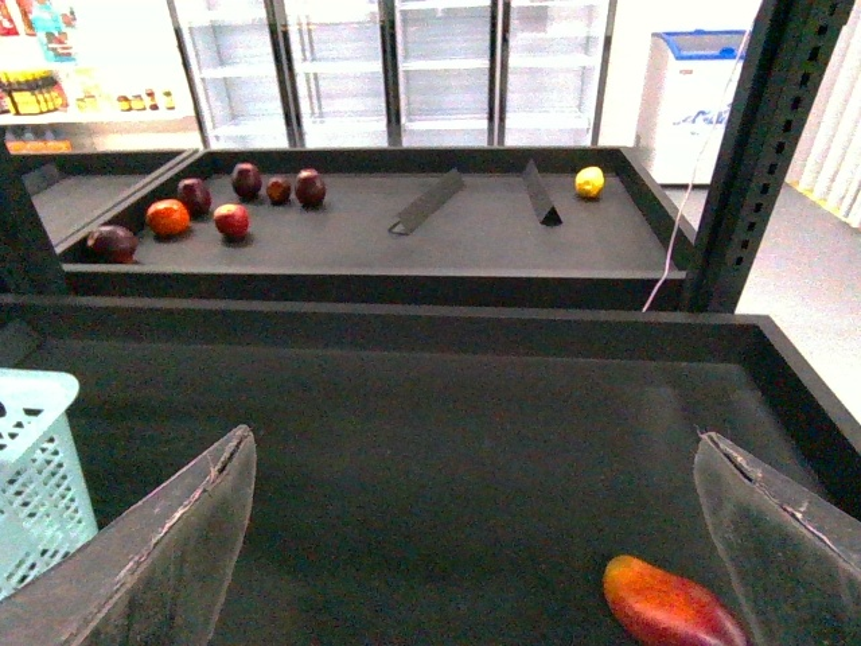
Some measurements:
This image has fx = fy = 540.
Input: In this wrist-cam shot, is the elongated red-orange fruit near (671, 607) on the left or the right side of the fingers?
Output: right
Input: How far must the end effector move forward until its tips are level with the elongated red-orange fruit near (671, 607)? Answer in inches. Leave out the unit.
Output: 7.6
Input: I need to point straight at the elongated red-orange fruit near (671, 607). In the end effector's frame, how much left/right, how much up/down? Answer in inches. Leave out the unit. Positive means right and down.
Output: (7.6, 13.9)
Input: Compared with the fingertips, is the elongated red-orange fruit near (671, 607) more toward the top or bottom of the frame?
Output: bottom
